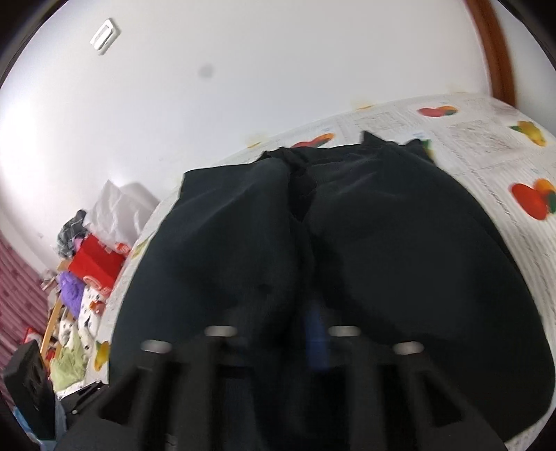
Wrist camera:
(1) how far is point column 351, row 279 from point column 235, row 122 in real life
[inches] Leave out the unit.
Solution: 16.4
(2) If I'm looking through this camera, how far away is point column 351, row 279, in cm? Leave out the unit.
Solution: 13.9
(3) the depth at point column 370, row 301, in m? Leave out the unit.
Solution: 0.126
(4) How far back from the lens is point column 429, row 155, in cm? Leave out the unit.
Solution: 19.2
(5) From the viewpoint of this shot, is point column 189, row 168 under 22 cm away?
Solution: no
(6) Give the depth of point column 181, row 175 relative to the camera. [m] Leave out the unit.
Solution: 0.512
